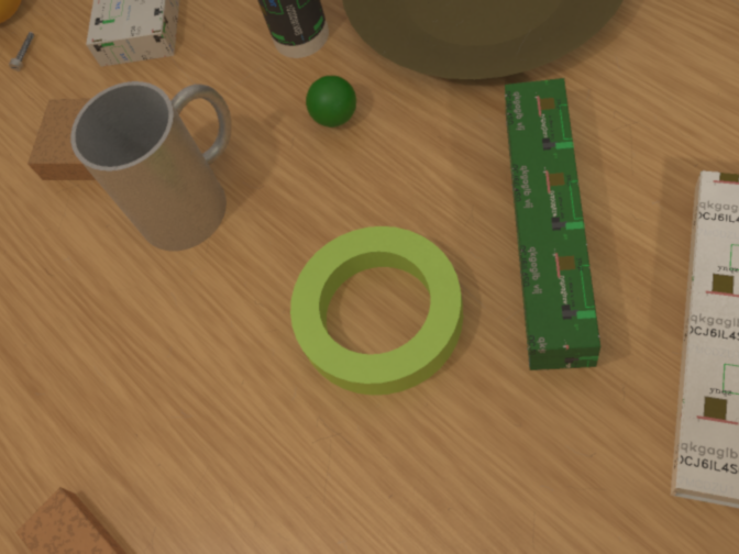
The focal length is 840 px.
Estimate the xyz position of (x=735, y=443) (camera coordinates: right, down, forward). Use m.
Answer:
(0.209, 0.095, 0.487)

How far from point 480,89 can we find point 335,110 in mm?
115

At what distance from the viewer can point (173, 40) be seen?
2.381ft

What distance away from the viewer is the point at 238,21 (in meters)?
0.730

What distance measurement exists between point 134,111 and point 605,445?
1.279 feet

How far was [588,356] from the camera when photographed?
1.720 ft

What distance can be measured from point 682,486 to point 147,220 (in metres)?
0.388

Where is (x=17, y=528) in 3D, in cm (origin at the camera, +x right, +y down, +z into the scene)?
(-23.9, 17.0, 55.7)

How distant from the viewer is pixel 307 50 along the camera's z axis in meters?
0.693

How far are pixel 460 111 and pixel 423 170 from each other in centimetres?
5.9

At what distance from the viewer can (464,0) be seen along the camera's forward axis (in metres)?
0.691

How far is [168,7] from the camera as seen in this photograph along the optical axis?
0.723m

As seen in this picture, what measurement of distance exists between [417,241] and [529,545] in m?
0.209

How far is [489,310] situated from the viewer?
22.48 inches

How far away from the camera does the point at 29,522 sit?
53.4 cm

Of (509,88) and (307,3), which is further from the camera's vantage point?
(307,3)

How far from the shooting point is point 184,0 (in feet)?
2.471

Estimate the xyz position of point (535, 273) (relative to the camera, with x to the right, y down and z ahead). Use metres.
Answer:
(0.105, -0.002, 0.537)

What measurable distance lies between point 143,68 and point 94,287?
0.212 m
